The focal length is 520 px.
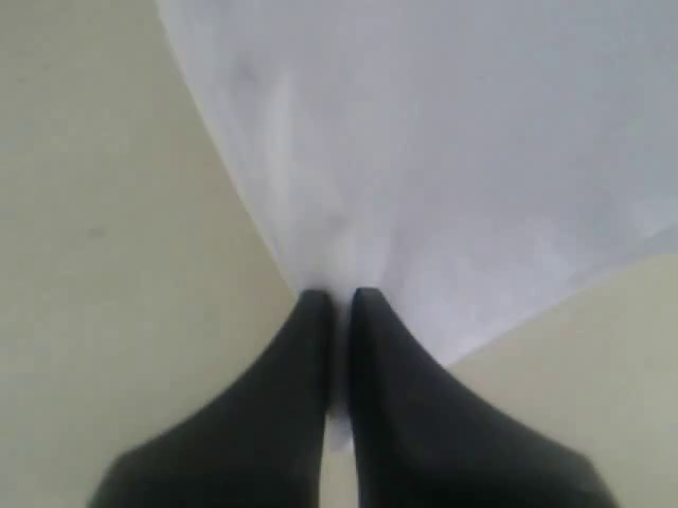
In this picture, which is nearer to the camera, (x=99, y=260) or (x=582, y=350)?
(x=99, y=260)

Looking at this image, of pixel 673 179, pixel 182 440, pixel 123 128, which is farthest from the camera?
pixel 673 179

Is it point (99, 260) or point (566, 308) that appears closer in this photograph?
point (99, 260)

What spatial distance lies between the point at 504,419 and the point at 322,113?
3.62 inches

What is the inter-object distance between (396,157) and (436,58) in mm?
29

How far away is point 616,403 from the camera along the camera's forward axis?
16.9 centimetres

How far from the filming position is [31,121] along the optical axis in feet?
0.414

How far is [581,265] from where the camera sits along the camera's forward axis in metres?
0.158

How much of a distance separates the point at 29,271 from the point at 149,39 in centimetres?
6.6

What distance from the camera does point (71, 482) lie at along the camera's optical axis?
0.493 feet

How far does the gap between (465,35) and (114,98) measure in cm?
9.3

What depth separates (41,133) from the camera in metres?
0.127

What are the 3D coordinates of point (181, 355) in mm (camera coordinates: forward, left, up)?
(145, 43, -35)

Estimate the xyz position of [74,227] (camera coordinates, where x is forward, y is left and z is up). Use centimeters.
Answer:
(13.3, 6.6, 0.1)

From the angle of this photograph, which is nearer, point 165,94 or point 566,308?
point 165,94

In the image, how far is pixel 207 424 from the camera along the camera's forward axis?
7.3cm

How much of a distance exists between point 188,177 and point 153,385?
60 mm

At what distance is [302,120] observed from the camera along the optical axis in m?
0.139

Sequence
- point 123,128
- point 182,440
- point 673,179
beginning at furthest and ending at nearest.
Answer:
1. point 673,179
2. point 123,128
3. point 182,440

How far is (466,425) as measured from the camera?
0.237ft

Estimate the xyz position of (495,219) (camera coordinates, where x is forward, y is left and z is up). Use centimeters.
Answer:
(15.3, -4.6, 0.3)

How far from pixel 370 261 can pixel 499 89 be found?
0.061m

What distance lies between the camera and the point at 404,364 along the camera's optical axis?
0.302 feet
